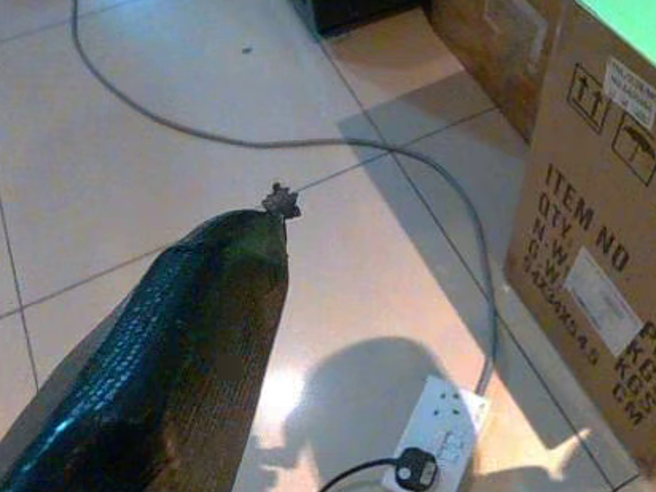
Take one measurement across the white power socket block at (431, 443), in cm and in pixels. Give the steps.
Real size ≈ 7.7 cm
Opposite edges: (405, 432), (471, 461)
Size in the image = √((471 - 405)² + (461 - 432)²) = 72 px
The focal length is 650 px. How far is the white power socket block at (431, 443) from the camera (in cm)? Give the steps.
Distance from the camera = focal length × real size / size in the image = 650 × 7.7 / 72 = 69.5 cm
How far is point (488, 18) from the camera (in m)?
0.920
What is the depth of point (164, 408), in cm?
6.1
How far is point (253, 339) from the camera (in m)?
0.087
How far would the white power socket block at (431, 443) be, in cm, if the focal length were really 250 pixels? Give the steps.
Distance from the camera = focal length × real size / size in the image = 250 × 7.7 / 72 = 26.7 cm
